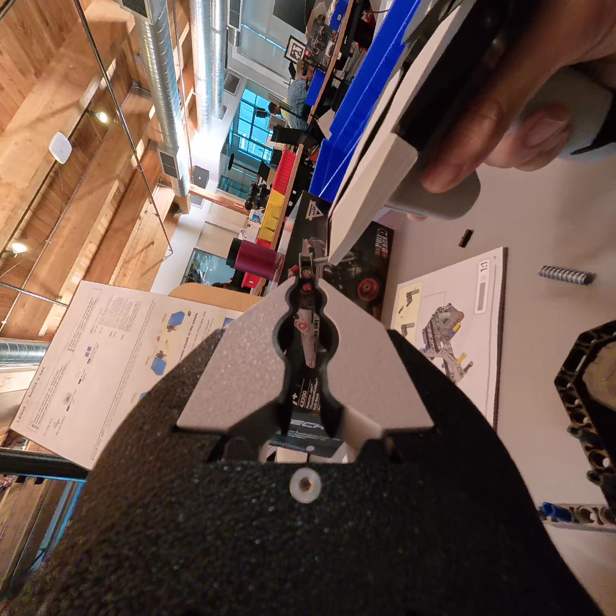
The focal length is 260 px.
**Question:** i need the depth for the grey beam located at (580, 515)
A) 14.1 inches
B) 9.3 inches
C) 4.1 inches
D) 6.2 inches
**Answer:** C

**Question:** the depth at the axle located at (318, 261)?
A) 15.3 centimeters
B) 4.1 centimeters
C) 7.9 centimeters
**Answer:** A

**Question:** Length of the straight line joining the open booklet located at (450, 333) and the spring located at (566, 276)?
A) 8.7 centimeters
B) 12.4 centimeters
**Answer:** A

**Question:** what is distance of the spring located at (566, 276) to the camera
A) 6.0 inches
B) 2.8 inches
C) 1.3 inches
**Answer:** A

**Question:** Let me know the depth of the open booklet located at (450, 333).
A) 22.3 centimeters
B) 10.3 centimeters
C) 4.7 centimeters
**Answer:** A

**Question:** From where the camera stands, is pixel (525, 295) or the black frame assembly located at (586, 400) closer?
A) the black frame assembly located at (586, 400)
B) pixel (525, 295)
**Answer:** A

